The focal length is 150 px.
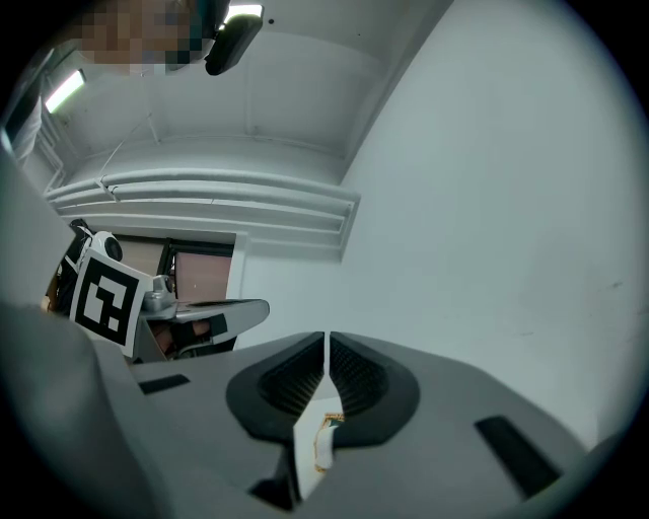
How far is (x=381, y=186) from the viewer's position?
88.0 cm

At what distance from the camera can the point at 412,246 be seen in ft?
2.110

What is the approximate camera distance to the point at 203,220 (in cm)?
105.4

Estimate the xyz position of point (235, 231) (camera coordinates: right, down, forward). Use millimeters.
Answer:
(-736, -192, 1140)

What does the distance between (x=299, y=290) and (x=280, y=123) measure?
1.749 m

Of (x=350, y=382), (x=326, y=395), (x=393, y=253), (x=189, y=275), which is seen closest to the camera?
(x=350, y=382)

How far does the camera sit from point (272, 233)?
127.5cm

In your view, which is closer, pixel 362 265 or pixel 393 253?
pixel 393 253

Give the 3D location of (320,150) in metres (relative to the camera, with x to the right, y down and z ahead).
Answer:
(-0.055, -1.271, 1.643)

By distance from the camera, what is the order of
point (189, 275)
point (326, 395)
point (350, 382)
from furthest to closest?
point (189, 275) → point (326, 395) → point (350, 382)

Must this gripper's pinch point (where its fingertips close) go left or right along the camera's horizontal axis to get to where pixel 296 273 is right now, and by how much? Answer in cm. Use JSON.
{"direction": "left", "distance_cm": 23.2}

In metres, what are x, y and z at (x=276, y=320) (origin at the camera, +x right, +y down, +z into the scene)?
(-0.375, 0.503, 1.081)

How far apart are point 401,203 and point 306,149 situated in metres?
1.469

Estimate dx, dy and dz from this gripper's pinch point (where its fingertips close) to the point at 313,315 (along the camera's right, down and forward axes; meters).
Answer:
(-0.087, 0.441, 1.078)

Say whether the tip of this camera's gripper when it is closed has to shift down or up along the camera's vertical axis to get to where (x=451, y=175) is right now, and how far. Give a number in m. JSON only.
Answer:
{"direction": "up", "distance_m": 0.351}

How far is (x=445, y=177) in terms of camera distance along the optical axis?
18.34 inches

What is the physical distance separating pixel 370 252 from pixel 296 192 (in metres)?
0.713

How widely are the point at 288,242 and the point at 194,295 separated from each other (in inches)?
41.48

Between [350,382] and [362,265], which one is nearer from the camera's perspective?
[350,382]

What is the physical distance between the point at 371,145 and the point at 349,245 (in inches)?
32.26

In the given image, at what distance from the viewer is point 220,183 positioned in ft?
2.990

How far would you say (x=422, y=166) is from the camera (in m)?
0.577

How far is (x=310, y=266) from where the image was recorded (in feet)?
4.273

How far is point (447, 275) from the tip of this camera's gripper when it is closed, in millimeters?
577

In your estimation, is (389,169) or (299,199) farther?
(299,199)

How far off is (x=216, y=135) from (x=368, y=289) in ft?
7.460

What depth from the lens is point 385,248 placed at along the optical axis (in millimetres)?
826
